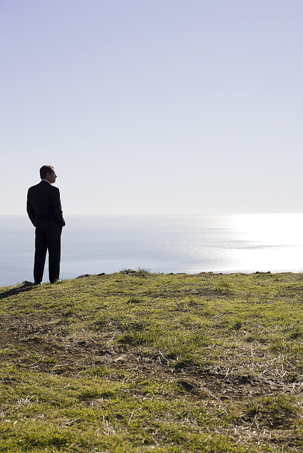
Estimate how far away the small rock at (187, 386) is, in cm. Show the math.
Endpoints: (178, 381), (193, 389)
Actual size ~ 22.4 cm
Apparent size = sqrt((193 - 178)**2 + (389 - 381)**2) = 17 px
Focal length ~ 340 px
Depth = focal length * actual size / apparent size = 340 * 22.4 / 17 = 448.0 cm
